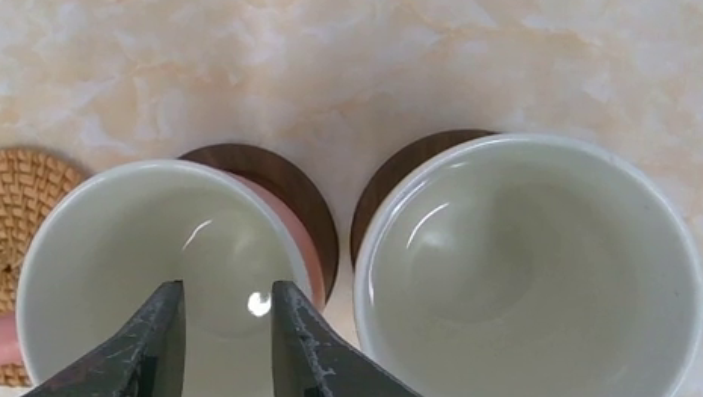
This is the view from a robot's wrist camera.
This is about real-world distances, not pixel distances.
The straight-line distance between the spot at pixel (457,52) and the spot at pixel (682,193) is 10cm.
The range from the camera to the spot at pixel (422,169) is 17cm.
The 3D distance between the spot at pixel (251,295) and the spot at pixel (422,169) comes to 12cm.
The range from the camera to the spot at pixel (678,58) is 27cm.
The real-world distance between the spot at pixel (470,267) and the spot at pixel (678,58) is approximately 11cm.
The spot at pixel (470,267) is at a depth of 27cm.
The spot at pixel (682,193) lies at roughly 27cm from the camera.
